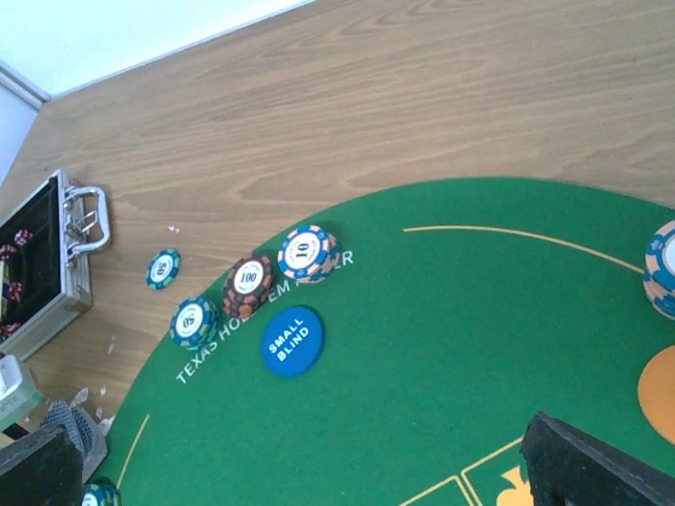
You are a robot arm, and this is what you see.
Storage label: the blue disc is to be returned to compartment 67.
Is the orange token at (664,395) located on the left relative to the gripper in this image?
No.
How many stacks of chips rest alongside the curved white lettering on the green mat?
There are three stacks of chips alongside the lettering.
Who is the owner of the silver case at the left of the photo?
The photo does not show who owns the case, so I cannot tell.
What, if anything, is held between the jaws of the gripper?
Nothing.
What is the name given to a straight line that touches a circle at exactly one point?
Such a line is called a tangent.
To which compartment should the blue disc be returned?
Compartment 67.
